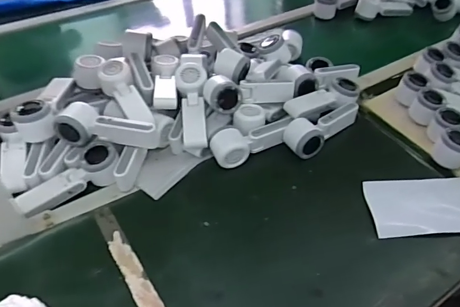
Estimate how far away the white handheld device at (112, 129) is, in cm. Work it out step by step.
Edges: (54, 123), (155, 126)
Actual size ≈ 16.8 cm
Size in the image = √((155 - 54)² + (126 - 123)²) = 101 px
Focal length ≈ 410 px
Distance from the camera = focal length · actual size / size in the image = 410 · 16.8 / 101 = 68.2 cm
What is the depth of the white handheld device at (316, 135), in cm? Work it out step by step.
Edges: (294, 153), (354, 102)
Actual size ≈ 14.4 cm
Size in the image = √((354 - 294)² + (153 - 102)²) = 79 px
Distance from the camera = focal length · actual size / size in the image = 410 · 14.4 / 79 = 74.7 cm
